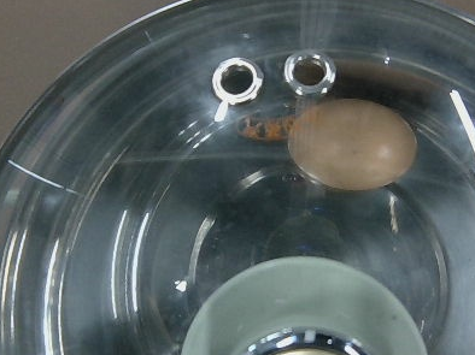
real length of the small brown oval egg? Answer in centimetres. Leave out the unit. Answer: 5.8
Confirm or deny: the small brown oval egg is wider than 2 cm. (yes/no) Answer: Yes.
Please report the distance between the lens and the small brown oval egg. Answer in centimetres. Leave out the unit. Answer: 24.9
